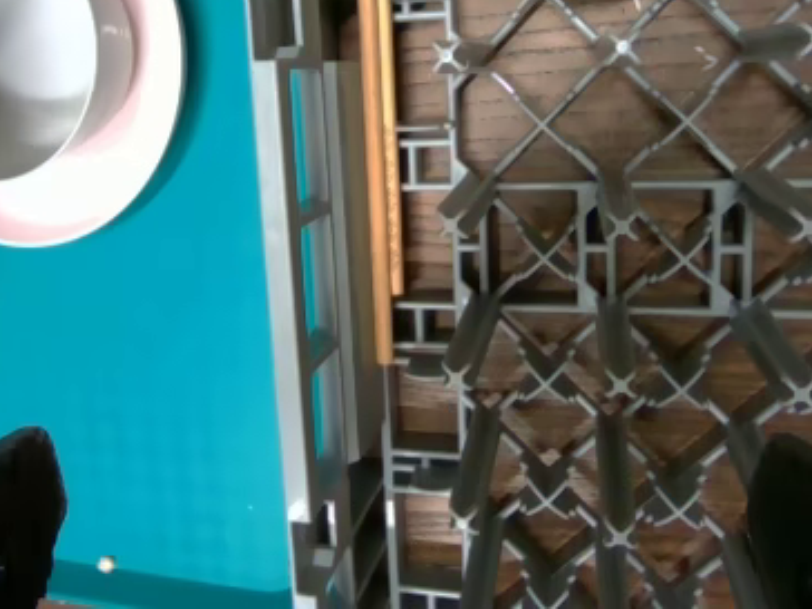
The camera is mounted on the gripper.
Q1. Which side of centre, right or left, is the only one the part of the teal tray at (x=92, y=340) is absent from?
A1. right

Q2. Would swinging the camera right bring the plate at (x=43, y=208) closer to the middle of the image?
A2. no

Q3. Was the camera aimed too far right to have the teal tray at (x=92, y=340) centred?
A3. yes

